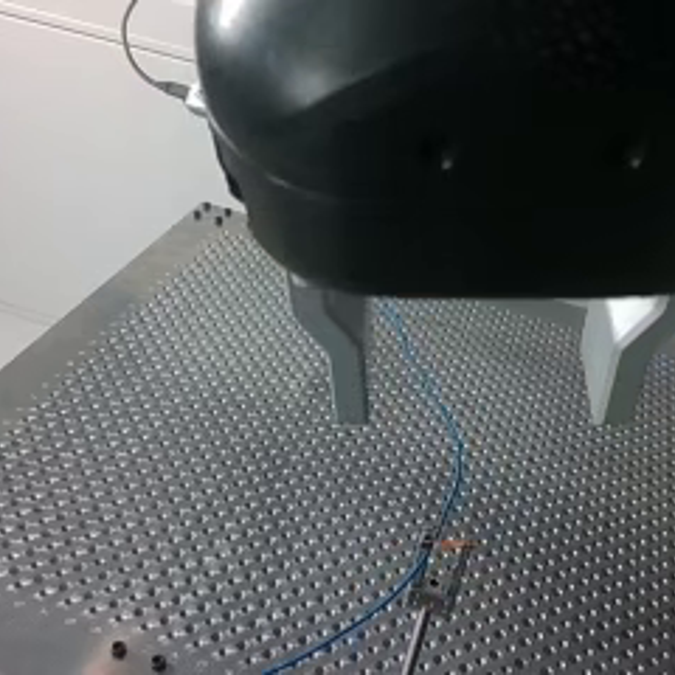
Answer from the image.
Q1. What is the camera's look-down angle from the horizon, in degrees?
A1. 34 deg

